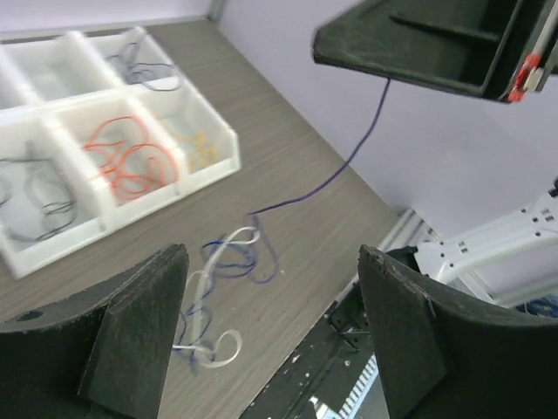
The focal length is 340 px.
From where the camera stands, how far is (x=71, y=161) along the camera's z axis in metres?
0.430

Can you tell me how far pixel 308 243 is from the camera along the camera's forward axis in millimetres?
633

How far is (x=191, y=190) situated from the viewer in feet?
1.783

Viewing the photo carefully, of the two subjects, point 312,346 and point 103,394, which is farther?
point 312,346

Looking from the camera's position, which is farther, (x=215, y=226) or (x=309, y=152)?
(x=309, y=152)

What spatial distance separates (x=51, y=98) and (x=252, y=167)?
352mm

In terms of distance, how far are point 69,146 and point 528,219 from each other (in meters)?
0.596

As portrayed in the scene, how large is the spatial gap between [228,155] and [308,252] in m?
0.224

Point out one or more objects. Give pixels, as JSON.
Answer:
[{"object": "yellow cable", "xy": [202, 144]}]

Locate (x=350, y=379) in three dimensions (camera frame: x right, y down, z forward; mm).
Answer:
(108, 259, 525)

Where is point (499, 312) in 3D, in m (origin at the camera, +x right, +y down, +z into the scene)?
(0.051, 0.024, 0.079)

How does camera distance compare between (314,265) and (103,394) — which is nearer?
(103,394)

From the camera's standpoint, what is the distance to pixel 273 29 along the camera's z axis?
828 mm

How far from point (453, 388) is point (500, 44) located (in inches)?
5.54

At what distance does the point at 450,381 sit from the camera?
7.2cm

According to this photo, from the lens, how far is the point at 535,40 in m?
0.137

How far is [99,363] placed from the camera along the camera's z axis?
0.248 ft

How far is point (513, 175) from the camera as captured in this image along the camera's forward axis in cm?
66.4
